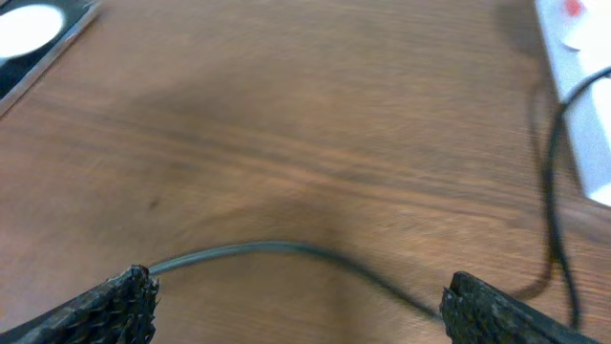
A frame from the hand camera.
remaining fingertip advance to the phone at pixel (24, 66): 6.4 inches
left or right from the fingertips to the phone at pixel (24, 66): left
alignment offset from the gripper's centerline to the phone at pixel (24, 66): left 8.0 inches / up 1.9 inches
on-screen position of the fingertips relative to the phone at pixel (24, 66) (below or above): below
